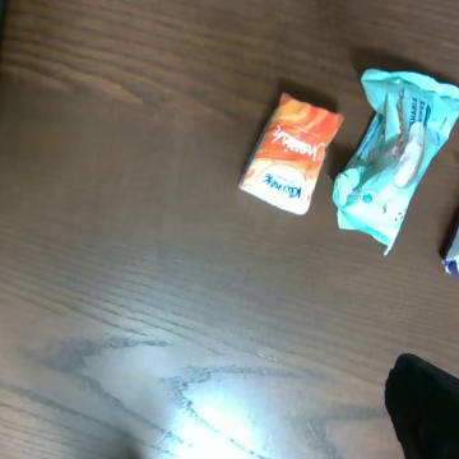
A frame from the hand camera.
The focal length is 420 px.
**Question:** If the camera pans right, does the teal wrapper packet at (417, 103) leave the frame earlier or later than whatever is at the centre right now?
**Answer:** later

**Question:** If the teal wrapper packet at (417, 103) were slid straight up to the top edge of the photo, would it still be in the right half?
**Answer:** yes

